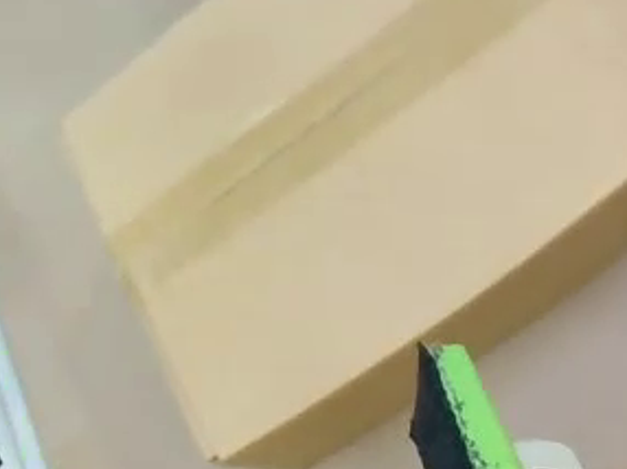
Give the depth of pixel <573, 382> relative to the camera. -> ~42.6 cm
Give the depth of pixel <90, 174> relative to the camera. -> ~46.7 cm
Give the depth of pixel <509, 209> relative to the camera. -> ~36.5 cm
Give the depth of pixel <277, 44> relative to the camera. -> ~44.4 cm
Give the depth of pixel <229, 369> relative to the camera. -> ~39.7 cm
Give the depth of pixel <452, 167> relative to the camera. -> ~38.1 cm
